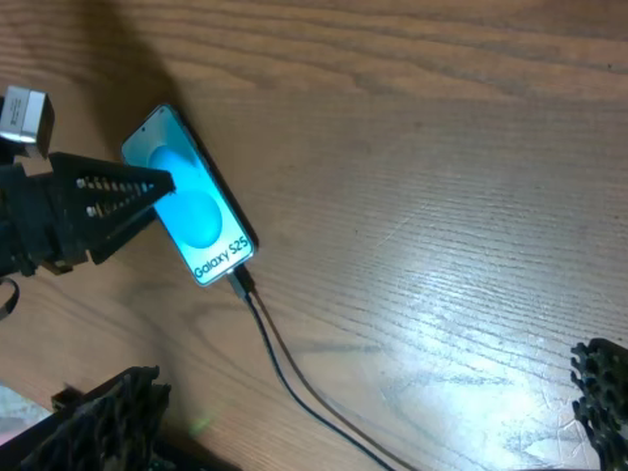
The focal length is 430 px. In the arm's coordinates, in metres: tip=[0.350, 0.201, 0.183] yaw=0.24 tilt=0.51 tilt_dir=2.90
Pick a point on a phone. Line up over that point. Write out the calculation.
Phone: at (196, 215)
Where the gripper would land: (491, 234)
Error right in the picture: about -0.239 m
Error up in the picture: about -0.005 m (measured parallel to the ground, though from here the point appears above the landing spot)
Picture right, in the arm's axes = (cos(yaw), sin(yaw)) = (cos(0.24), sin(0.24)) = (0.971, 0.238)
Picture up, in the arm's axes = (-sin(yaw), cos(yaw)) = (-0.238, 0.971)
Move = error right * picture right + error up * picture up = -0.239 * (0.971, 0.238) + (-0.005) * (-0.238, 0.971) = (-0.231, -0.062) m
Target = tip + move = (0.350, 0.201) + (-0.231, -0.062) = (0.119, 0.139) m
Distance to move = sqrt((-0.231)^2 + (-0.062)^2) = 0.239 m
Lined up before the move (within 0.02 m)? 0.239 >= 0.02, so no
